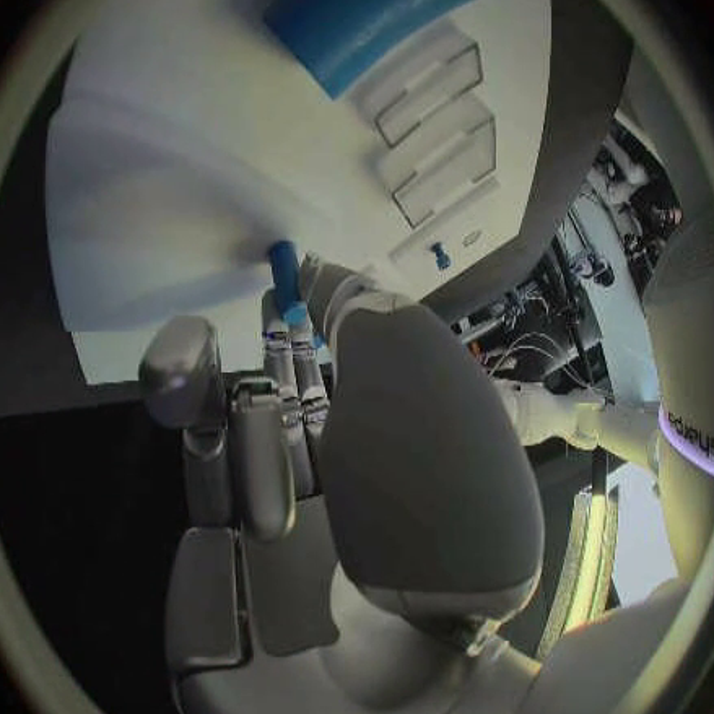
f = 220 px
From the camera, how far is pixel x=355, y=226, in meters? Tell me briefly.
About 0.148 meters.

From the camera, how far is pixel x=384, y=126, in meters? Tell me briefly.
About 0.078 meters.

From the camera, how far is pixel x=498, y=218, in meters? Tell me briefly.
About 0.202 meters.

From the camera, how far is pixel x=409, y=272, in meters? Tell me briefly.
About 0.230 meters.

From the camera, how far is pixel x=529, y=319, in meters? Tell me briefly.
About 1.144 meters.

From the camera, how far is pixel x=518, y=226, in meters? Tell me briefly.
About 0.238 meters.

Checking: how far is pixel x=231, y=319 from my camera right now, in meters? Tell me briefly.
About 0.171 meters.

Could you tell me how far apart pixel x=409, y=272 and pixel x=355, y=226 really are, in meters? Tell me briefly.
Approximately 0.101 meters.

